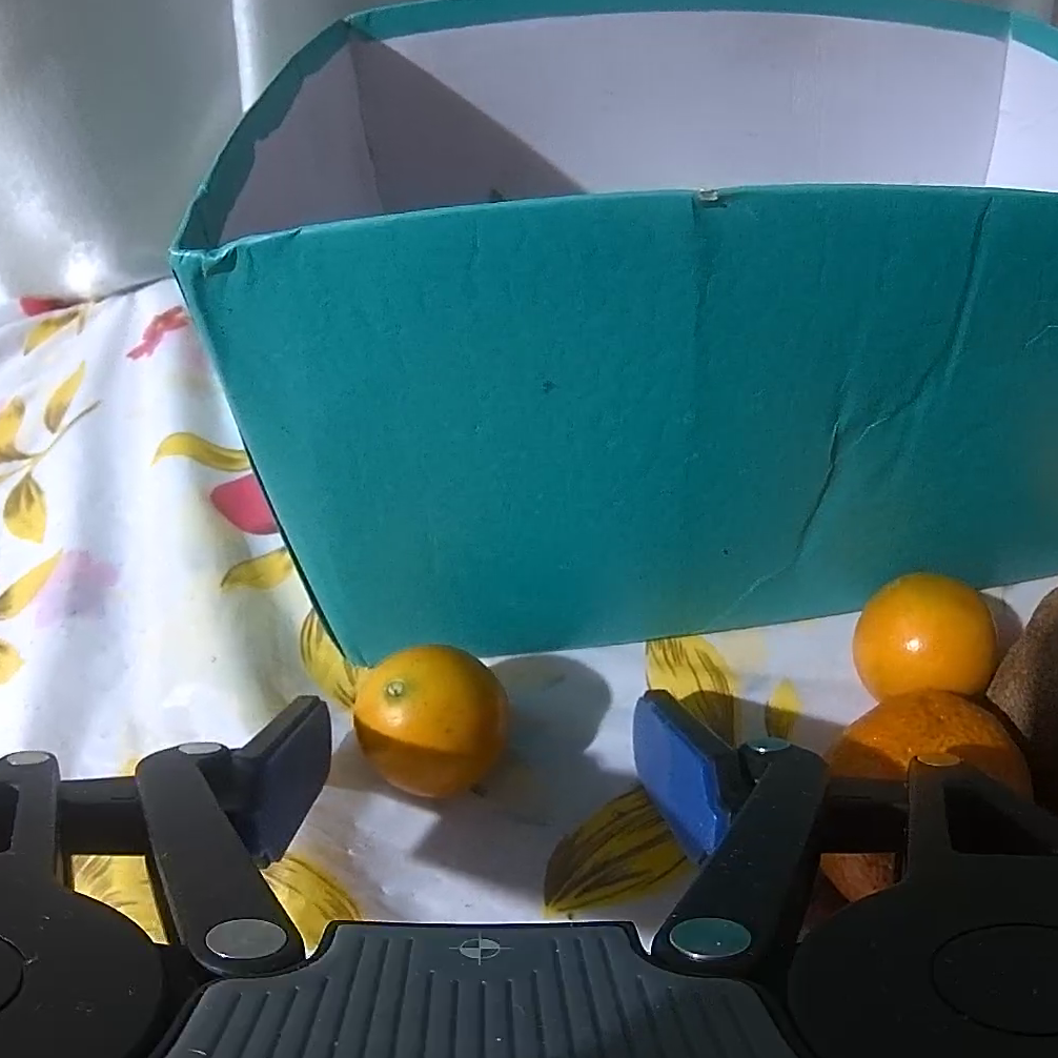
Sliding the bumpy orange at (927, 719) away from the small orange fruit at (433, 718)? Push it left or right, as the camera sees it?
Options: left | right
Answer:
right
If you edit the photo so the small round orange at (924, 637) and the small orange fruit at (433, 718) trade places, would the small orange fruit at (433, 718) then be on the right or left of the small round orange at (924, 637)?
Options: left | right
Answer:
right
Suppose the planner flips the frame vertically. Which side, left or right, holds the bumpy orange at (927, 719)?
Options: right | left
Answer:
right
